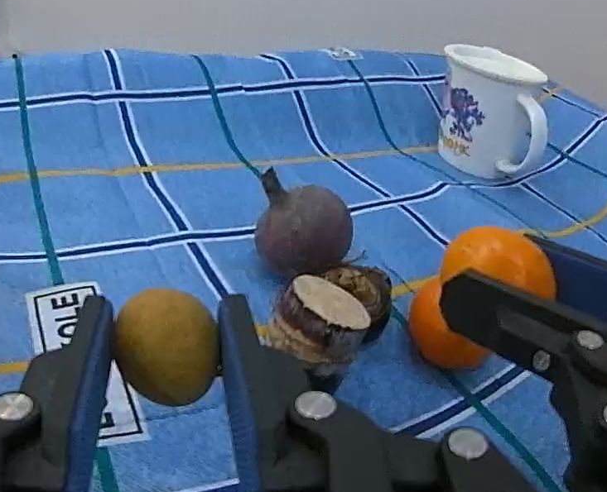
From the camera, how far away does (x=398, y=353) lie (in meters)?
0.239

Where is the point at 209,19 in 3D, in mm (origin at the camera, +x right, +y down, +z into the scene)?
(-247, -641, 1315)

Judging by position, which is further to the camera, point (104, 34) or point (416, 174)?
point (104, 34)

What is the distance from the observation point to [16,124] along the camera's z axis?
0.318 meters

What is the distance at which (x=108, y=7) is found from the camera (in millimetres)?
1324

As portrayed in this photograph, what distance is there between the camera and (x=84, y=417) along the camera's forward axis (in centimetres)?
7.7

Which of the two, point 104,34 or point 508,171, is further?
point 104,34

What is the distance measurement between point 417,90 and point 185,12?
1061 mm

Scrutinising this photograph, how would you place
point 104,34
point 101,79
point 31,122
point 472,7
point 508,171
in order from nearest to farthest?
point 31,122, point 101,79, point 508,171, point 472,7, point 104,34

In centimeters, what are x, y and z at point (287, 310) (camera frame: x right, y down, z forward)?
(-0.6, 2.6, 20.2)

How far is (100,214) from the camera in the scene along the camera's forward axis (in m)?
0.288

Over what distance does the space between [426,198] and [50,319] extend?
26.9 centimetres

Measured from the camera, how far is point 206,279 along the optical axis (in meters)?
0.260

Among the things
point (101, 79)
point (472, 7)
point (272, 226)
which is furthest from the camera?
point (472, 7)

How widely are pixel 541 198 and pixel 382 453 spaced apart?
1.306 ft

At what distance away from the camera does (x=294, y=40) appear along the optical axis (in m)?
1.316

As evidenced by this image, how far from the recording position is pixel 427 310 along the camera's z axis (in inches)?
8.94

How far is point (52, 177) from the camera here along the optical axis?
302 mm

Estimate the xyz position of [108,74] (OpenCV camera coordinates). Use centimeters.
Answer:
(-15.3, -13.9, 36.8)

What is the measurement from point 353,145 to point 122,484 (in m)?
0.346

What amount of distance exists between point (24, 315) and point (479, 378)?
0.219 metres

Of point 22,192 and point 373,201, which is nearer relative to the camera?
point 22,192

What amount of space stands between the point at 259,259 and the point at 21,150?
0.615 feet
